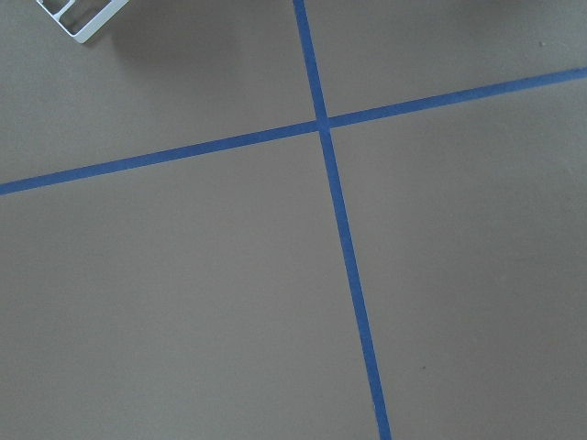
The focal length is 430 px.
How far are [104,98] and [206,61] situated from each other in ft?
0.333

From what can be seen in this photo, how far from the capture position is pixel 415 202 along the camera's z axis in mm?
381

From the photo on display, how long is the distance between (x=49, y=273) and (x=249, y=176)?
0.671ft

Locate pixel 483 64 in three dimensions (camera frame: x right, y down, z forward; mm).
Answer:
(171, -142, 383)

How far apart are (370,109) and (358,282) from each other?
15.6cm

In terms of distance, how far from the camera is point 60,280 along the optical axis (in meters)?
0.391

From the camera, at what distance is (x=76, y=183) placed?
0.393m

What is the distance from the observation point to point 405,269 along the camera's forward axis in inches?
14.94

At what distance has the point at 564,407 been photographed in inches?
14.55

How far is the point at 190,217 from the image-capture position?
1.274 feet

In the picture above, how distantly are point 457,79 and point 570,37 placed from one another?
10.9 cm

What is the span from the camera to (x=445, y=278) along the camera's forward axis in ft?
1.239

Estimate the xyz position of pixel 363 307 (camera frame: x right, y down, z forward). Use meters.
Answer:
(0.062, 0.076, 0.379)

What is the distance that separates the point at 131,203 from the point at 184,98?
10.8 centimetres

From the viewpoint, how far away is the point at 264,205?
1.267ft

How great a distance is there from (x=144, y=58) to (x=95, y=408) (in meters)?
0.324

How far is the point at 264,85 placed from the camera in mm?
390

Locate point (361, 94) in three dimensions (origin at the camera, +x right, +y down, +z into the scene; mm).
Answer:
(61, -116, 387)
